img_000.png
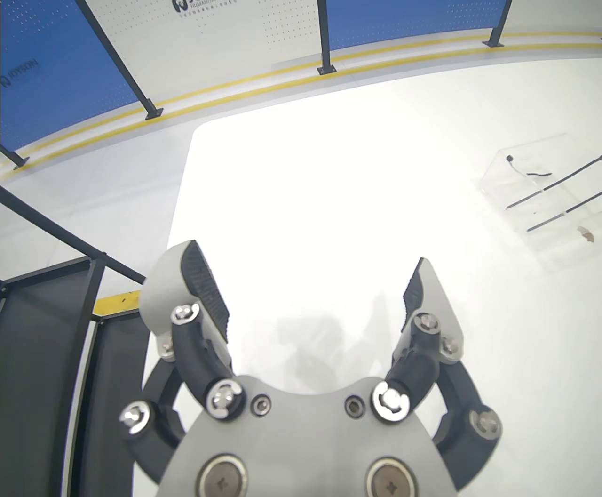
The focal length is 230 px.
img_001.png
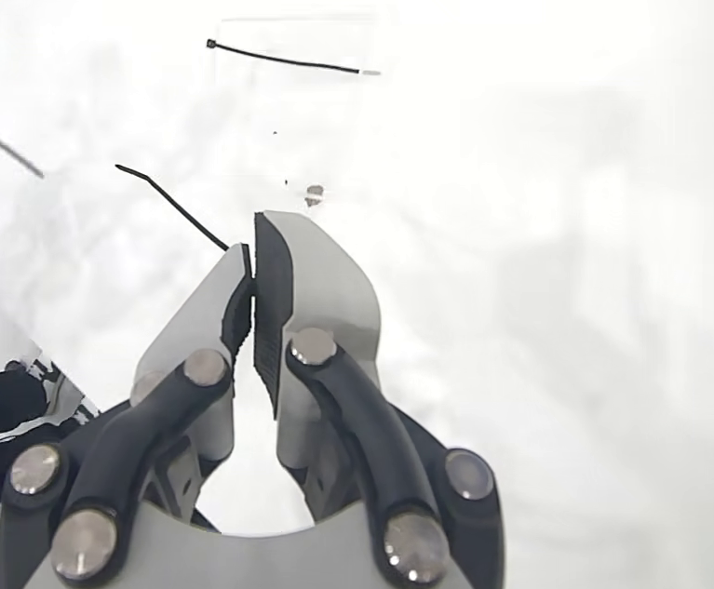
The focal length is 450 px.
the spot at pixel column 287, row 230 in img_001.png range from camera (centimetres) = 10
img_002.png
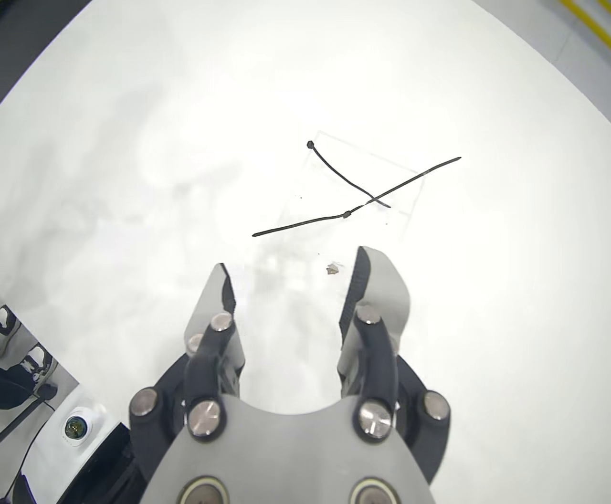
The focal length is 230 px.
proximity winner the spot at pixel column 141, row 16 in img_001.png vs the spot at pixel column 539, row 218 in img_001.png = spot at pixel column 539, row 218 in img_001.png
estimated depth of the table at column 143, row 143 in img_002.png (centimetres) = 23
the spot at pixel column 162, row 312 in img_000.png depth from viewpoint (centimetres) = 8
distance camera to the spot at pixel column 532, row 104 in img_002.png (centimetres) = 24
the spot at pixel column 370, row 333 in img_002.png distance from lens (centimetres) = 8
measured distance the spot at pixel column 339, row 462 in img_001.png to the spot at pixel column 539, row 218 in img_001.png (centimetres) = 20
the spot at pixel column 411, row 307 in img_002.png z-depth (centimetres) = 22
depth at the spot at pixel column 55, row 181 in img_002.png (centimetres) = 22
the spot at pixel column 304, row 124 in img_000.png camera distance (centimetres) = 33
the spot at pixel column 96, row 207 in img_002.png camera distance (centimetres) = 22
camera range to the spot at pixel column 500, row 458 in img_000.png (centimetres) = 12
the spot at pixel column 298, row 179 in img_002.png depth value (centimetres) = 23
